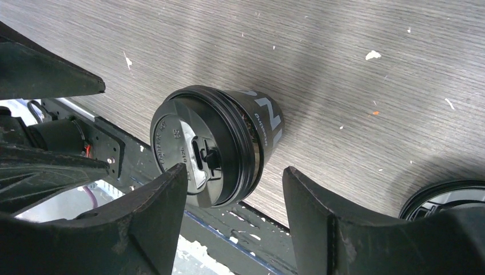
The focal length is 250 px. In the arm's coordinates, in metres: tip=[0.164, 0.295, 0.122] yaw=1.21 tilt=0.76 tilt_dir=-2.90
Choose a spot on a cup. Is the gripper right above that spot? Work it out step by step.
Cup: pixel (213, 143)
Where the gripper would land: (234, 170)
Error right in the image ≈ -0.012 m
Error up in the image ≈ 0.017 m
Image right, in the arm's axes = (cos(yaw), sin(yaw)) = (cos(1.21), sin(1.21)) = (0.353, 0.936)
Image up, in the arm's axes = (-sin(yaw), cos(yaw)) = (-0.936, 0.353)
Move = error right * image right + error up * image up = -0.012 * (0.353, 0.936) + 0.017 * (-0.936, 0.353) = (-0.020, -0.005) m
New position = tip + move = (0.164, 0.295) + (-0.020, -0.005) = (0.144, 0.290) m
Distance to move = sqrt((-0.020)^2 + (-0.005)^2) = 0.021 m
Lined up (within 0.02 m)? 0.021 >= 0.02, so no
